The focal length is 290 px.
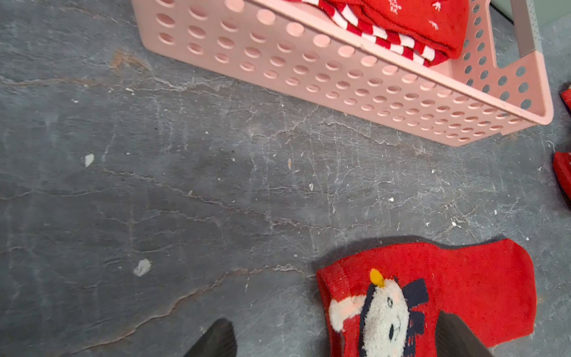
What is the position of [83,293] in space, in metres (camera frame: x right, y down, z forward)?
(-0.093, 0.051, 0.159)

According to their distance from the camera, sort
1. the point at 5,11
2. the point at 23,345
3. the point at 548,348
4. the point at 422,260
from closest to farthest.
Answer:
the point at 23,345
the point at 5,11
the point at 422,260
the point at 548,348

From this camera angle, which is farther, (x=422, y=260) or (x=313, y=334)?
(x=422, y=260)

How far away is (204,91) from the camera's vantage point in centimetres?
19.9

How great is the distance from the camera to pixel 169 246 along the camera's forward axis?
174 millimetres

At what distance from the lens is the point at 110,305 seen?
0.529 feet

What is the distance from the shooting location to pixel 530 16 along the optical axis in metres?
0.216

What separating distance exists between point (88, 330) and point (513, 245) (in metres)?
0.330

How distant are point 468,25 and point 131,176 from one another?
0.323 m

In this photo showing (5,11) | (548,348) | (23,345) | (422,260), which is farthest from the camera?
(548,348)

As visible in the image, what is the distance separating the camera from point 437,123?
21.8 cm

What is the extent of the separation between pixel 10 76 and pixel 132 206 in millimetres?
82

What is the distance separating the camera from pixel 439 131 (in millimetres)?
235

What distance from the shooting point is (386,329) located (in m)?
0.180

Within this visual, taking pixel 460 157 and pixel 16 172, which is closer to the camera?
pixel 16 172

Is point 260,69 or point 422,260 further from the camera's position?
point 422,260

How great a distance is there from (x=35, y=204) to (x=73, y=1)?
108mm

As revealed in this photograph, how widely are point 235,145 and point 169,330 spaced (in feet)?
0.337

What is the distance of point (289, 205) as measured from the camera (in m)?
0.201

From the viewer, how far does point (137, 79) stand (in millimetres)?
188

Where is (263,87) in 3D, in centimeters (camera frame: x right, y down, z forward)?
(-1.3, -6.0, 20.9)

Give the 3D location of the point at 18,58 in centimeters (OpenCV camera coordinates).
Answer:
(-13.3, -5.7, 17.2)

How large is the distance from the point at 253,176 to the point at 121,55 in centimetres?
10.0
